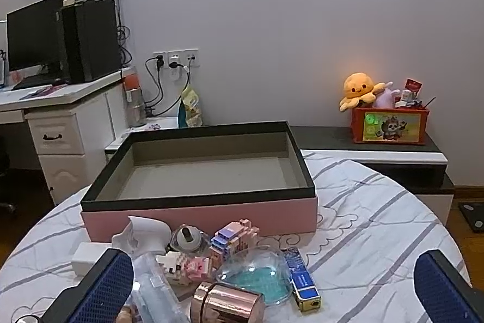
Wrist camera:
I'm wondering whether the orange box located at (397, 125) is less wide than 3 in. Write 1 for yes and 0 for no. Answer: 0
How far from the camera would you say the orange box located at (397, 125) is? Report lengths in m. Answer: 1.374 m.
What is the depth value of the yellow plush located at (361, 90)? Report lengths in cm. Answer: 137.8 cm.
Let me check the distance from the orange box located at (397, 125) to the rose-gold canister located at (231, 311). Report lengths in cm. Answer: 129.6 cm.
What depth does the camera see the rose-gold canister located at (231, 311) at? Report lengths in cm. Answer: 24.3 cm.
